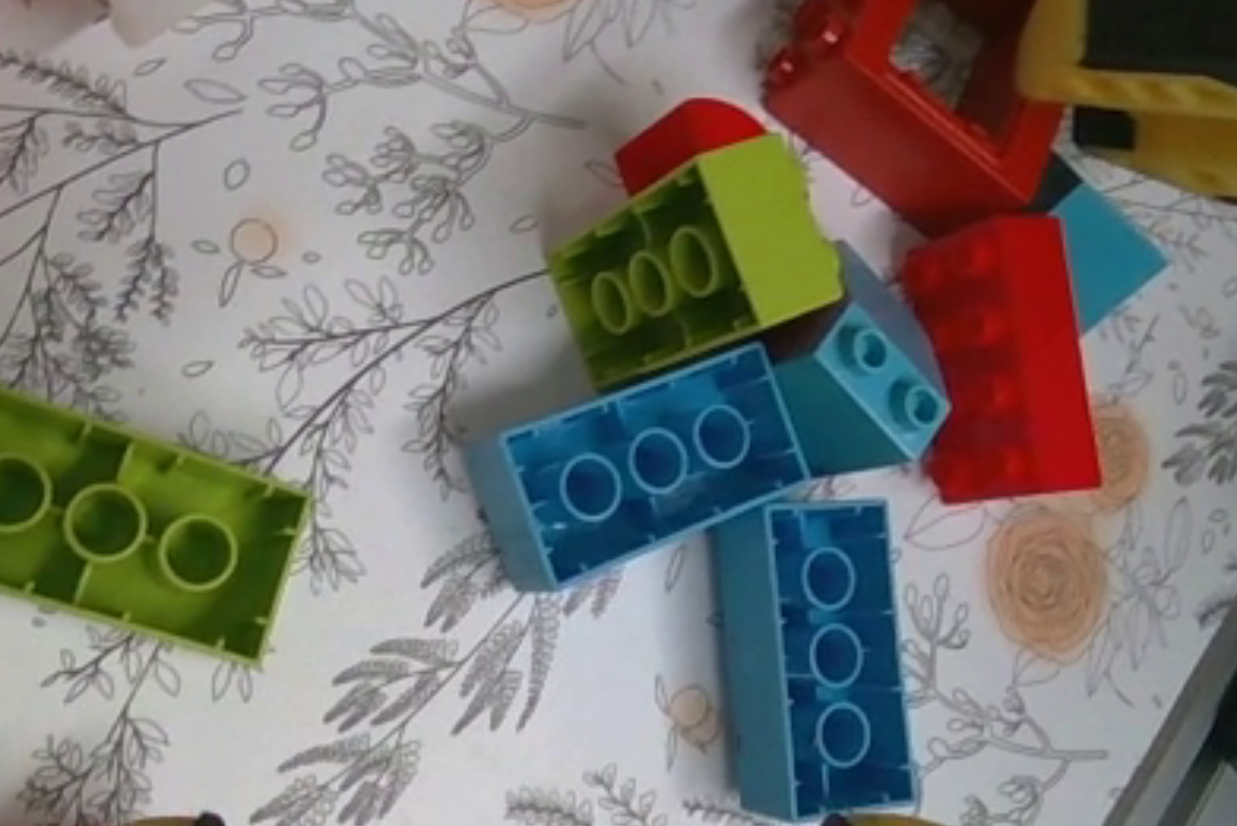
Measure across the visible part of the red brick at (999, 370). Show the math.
Actual span ≈ 6.3 cm
Edges: (979, 221), (1016, 494)
Span in the image = √((1016 − 979)² + (494 − 221)²) = 275 px
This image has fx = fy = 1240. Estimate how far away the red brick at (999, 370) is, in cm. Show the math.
Distance = focal length × actual span / span in the image = 1240 × 6.3 / 275 = 28.4 cm
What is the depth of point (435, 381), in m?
0.253
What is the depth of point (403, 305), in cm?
25.2
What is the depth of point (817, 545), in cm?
25.7
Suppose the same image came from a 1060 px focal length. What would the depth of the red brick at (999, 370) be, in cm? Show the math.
Distance = focal length × actual span / span in the image = 1060 × 6.3 / 275 = 24.3 cm
